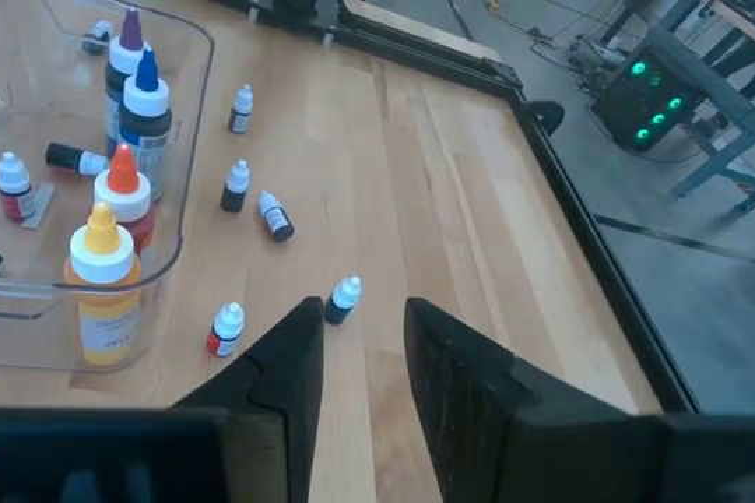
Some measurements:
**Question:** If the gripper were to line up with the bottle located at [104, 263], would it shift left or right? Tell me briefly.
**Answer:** Left.

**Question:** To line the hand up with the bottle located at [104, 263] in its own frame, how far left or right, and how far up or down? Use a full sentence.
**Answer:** It's 110 mm to the left and 23 mm down in the gripper's frame.

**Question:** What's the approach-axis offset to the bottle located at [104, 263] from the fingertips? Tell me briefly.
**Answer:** 97 mm.

